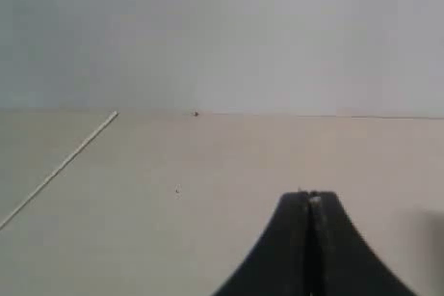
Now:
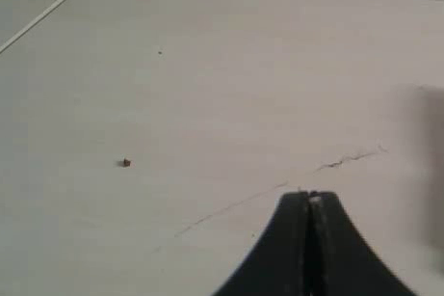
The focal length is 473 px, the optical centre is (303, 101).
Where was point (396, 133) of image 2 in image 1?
[404, 263]
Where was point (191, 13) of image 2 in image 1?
[204, 147]
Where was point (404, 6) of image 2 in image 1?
[403, 126]
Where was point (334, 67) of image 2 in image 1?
[341, 194]
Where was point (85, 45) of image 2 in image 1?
[106, 188]
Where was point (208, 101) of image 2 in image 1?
[222, 239]
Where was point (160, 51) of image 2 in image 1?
[176, 189]
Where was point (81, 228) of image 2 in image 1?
out of view
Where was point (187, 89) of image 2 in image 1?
[201, 227]
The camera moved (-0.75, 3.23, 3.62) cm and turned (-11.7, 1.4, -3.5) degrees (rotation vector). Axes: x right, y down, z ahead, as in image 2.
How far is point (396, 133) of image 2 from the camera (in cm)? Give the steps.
In image 1: (404, 263)
Lens distortion: small
With the camera's turn undone = (404, 263) rotated by (11.7, -1.4, 3.5) degrees = (381, 165)
Parallax in y = 165 - 133 = 32 px
Pixels from centre = 165 - 101 = 64 px
Depth = (focal length * move down - pixels from centre * move ahead) / parallax = (473 * 3.23 - 64 * 3.62) / 32 = (1527.79 - 231.68) / 32 = 1296.11 / 32 = 40.5 cm
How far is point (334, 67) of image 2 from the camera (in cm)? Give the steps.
In image 1: (341, 194)
Lens distortion: small
With the camera's turn undone = (341, 194) rotated by (11.7, -1.4, 3.5) degrees = (326, 98)
Parallax in y = 98 - 67 = 31 px
Pixels from centre = 98 - 101 = -3 px
Depth = (focal length * move down - pixels from centre * move ahead) / parallax = (473 * 3.23 - (-3) * 3.62) / 31 = (1527.79 - (-10.86)) / 31 = 1538.65 / 31 = 49.6 cm
